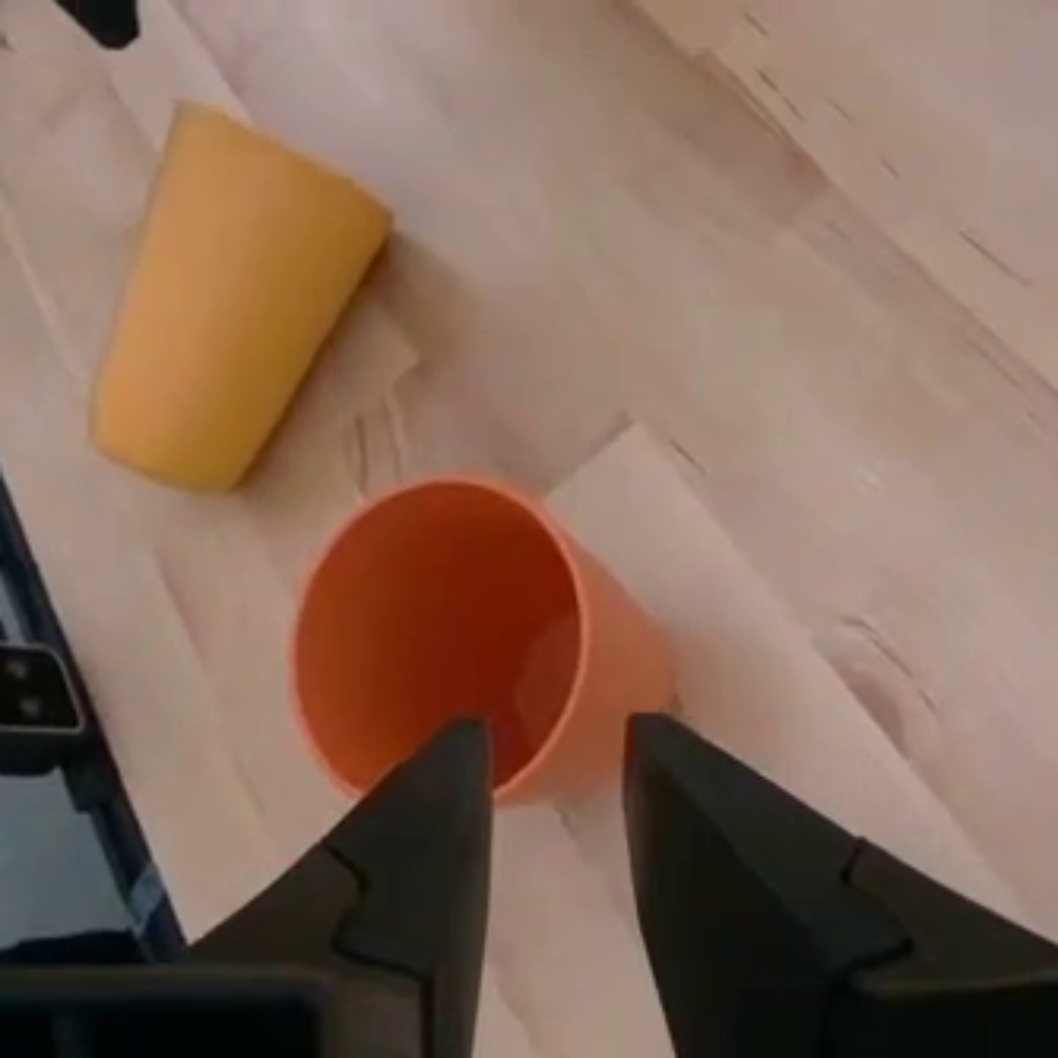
> If this photo were mirrored horizontally, would the orange-red cup near (470, 619) appear to the right or left of the yellow-orange cup near (267, 232)?
A: left
B: right
A: left
> Reading across the image the way English is read, which one comes earlier, the yellow-orange cup near (267, 232) or the orange-red cup near (470, 619)?
A: the orange-red cup
B: the yellow-orange cup
B: the yellow-orange cup
